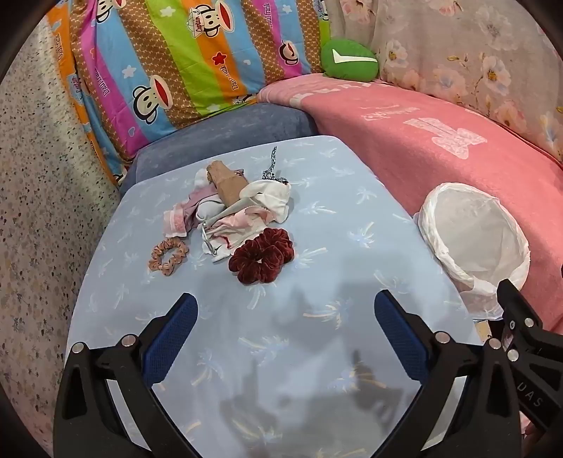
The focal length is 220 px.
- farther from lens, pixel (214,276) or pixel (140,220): Pixel (140,220)
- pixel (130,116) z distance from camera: 65.2 centimetres
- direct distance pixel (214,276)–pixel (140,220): 28.3 centimetres
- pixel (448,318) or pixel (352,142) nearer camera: Pixel (448,318)
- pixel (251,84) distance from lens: 91.2 centimetres
